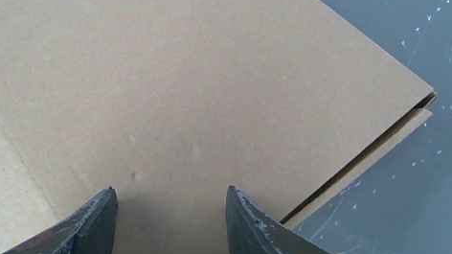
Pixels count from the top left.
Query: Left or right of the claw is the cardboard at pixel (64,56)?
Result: left
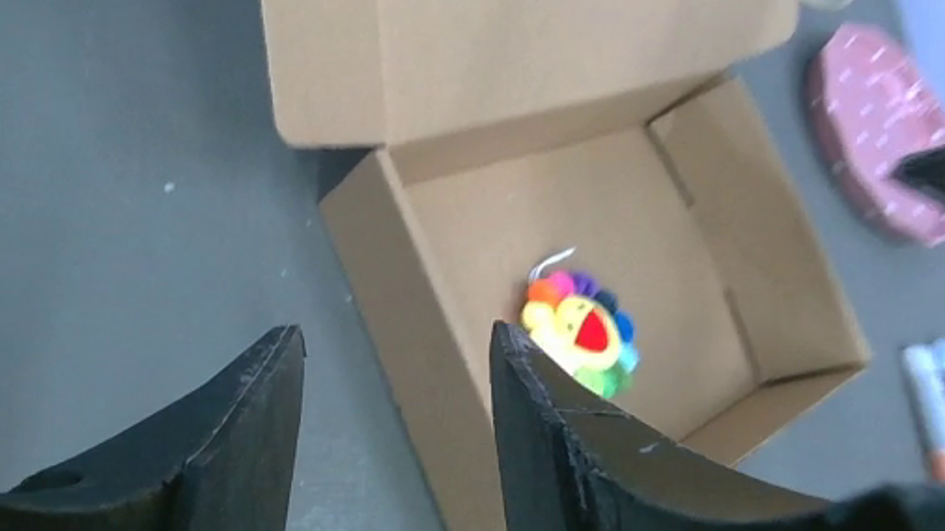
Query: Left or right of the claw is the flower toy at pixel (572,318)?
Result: right
